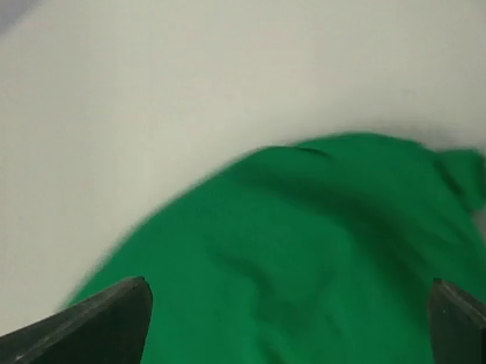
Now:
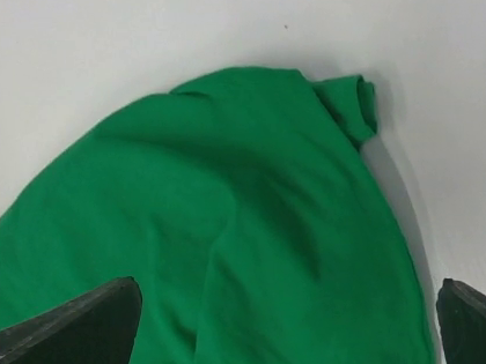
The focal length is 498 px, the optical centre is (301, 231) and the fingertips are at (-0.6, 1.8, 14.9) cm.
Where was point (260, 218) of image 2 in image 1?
[372, 269]
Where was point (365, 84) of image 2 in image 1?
[482, 161]
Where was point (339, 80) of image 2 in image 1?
[457, 153]
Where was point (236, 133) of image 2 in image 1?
[353, 190]
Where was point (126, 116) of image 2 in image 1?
[250, 164]
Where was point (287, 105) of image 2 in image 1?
[405, 170]
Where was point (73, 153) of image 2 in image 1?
[196, 189]
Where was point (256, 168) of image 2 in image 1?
[371, 222]
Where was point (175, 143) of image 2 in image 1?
[294, 192]
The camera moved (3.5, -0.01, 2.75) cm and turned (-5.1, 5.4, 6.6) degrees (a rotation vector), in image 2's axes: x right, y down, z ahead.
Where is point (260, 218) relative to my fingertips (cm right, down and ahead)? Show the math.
Same point in image 1: (372, 269)
Lens distortion: small
Corrected for the turn = (372, 269) rotated by (5.1, -5.4, -6.6) degrees = (326, 219)
Parallax in x = 326 - 260 = 66 px
Pixels from centre = 326 - 301 = 25 px
Depth = (focal length * move right - pixels from centre * move ahead) / parallax = (498 * 3.5 - 25 * 2.75) / 66 = (1743 - 68.75) / 66 = 1674.25 / 66 = 25.4 cm
Right of the camera = (x - centre x) * depth / focal length = (260 - 301) * 25.4 / 498 = -2.1 cm
Down from the camera = (y - centre y) * depth / focal length = (218 - 231) * 25.4 / 498 = -0.7 cm
From the fingertips = (right, down, depth) - fingertips = (-2.1, -0.7, 25.4) - (-0.6, 1.8, 14.9) = (-1.5, -2.5, 10.5) cm
Between the fingers? no
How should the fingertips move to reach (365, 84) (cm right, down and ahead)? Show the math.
Same point in image 1: (482, 161)
Lens distortion: small
Corrected for the turn = (482, 161) rotated by (5.1, -5.4, -6.6) degrees = (422, 100)
Parallax in x = 422 - 365 = 57 px
Pixels from centre = 422 - 301 = 121 px
Depth = (focal length * move right - pixels from centre * move ahead) / parallax = (498 * 3.5 - 121 * 2.75) / 57 = (1743 - 332.75) / 57 = 1410.25 / 57 = 24.7 cm
Right of the camera = (x - centre x) * depth / focal length = (365 - 301) * 24.7 / 498 = 3.2 cm
Down from the camera = (y - centre y) * depth / focal length = (84 - 231) * 24.7 / 498 = -7.3 cm
From the fingertips = (right, down, depth) - fingertips = (3.2, -7.3, 24.7) - (-0.6, 1.8, 14.9) = (3.8, -9.1, 9.8) cm
Between the fingers? no
